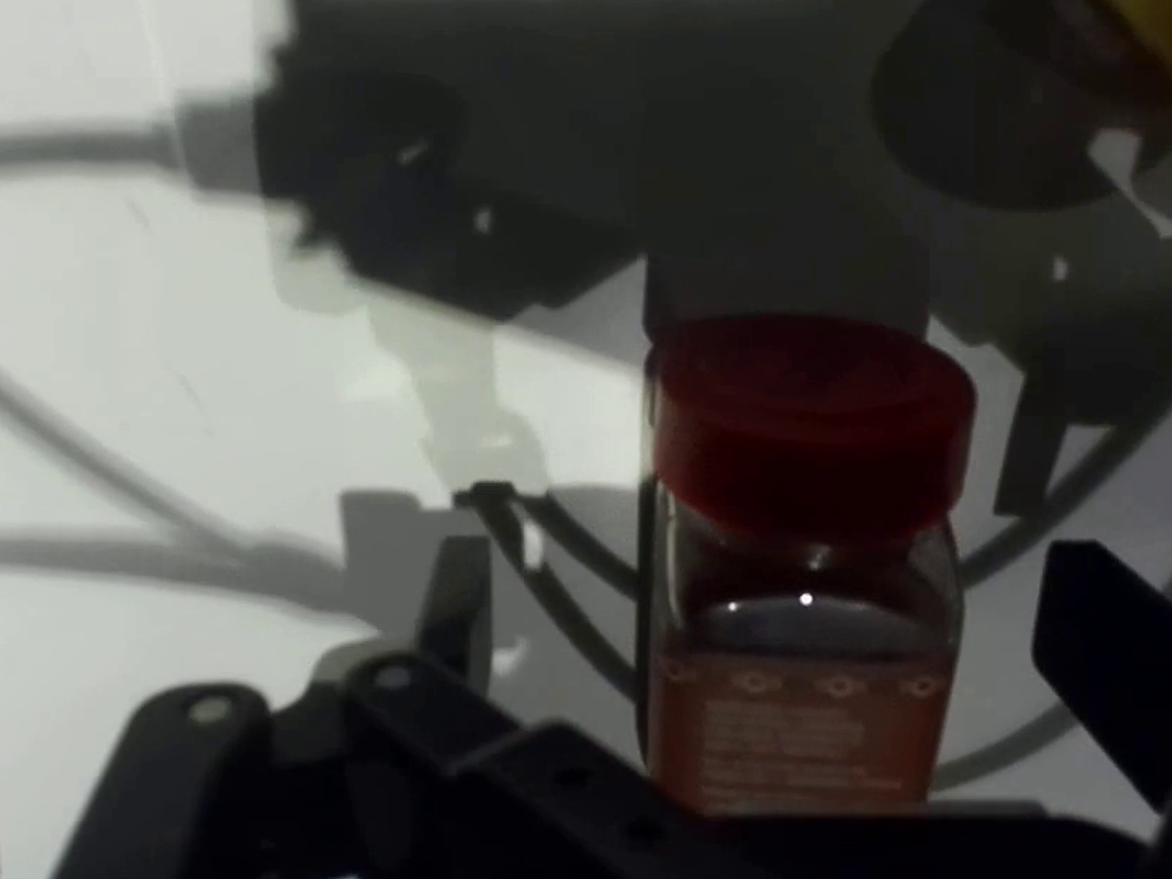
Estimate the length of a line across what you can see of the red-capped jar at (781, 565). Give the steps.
Actual size ≈ 4.2 cm
Edge pixels: (652, 564), (957, 568)
Size in the image = √((957 − 652)² + (568 − 564)²) = 305 px
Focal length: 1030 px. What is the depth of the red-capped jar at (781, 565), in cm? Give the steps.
Depth = focal length × actual size / size in the image = 1030 × 4.2 / 305 = 14.2 cm
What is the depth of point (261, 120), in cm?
16.0
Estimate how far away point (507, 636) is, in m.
0.20
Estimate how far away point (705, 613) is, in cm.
14.2
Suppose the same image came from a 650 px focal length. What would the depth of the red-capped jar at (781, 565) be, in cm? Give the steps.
Depth = focal length × actual size / size in the image = 650 × 4.2 / 305 = 9.0 cm
